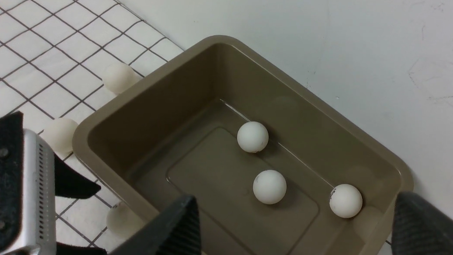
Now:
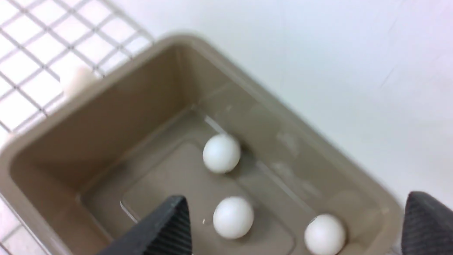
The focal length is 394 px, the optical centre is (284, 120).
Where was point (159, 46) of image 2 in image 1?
[200, 47]
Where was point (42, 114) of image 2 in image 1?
[84, 104]
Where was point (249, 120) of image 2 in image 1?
[273, 110]
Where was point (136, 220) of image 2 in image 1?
[182, 193]
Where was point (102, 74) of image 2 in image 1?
[135, 71]
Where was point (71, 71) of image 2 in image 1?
[106, 67]
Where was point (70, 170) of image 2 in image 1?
[125, 149]
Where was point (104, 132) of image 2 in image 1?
[154, 117]
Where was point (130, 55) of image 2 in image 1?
[159, 56]
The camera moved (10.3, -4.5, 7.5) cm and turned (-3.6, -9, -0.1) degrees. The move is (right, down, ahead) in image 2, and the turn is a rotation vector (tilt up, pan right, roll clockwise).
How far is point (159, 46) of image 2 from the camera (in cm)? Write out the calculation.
In image 1: (200, 47)
Lens distortion: small
With the camera's turn undone = (200, 47) rotated by (3.6, 9, 0.1) degrees = (263, 23)
Shift in x = 263 - 159 = 104 px
Pixels from centre = 263 - 284 = -21 px
Depth = (focal length * move right - pixels from centre * move ahead) / shift = (394 * 10.3 - (-21) * 7.5) / 104 = (4058.2 - (-157.5)) / 104 = 4215.7 / 104 = 40.5 cm
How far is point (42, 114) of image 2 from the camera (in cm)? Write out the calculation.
In image 1: (84, 104)
Lens distortion: small
With the camera's turn undone = (84, 104) rotated by (3.6, 9, 0.1) degrees = (156, 81)
Shift in x = 156 - 42 = 114 px
Pixels from centre = 156 - 284 = -128 px
Depth = (focal length * move right - pixels from centre * move ahead) / shift = (394 * 10.3 - (-128) * 7.5) / 114 = (4058.2 - (-960)) / 114 = 5018.2 / 114 = 44.0 cm
